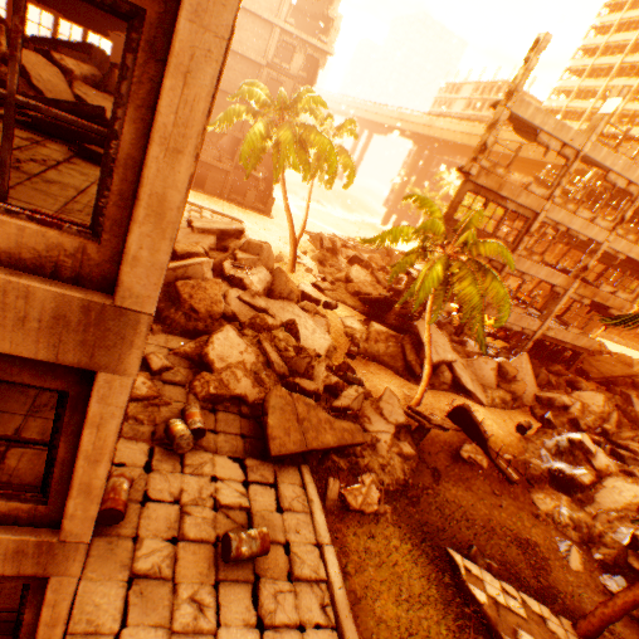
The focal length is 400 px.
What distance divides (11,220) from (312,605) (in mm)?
8894

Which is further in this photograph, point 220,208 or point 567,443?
point 220,208

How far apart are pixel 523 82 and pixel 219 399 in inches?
731

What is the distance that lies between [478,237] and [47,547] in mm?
21996

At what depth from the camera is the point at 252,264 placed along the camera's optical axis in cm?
1965

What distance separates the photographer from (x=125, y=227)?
9.64ft

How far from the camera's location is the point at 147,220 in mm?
2837

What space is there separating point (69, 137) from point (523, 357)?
25557mm

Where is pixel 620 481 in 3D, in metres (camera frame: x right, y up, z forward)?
(12.37, -6.69, 17.45)

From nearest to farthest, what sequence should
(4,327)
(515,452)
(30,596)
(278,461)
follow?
(4,327) → (30,596) → (278,461) → (515,452)

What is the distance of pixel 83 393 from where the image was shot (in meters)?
3.53

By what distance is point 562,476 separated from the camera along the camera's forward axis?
1729cm

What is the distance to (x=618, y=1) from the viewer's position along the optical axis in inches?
2457

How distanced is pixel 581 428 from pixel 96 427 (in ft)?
81.4

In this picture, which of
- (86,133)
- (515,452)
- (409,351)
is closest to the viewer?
(86,133)

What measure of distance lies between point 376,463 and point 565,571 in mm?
6800

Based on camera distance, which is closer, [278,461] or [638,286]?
[278,461]

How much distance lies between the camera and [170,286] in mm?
15139

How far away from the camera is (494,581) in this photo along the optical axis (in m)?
11.7

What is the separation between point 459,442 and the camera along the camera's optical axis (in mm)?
17387

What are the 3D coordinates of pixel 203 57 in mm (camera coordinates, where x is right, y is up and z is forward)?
(-727, 1621, 2459)

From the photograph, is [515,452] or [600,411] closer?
[515,452]

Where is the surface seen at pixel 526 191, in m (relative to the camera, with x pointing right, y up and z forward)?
(10.32, 6.41, 21.02)
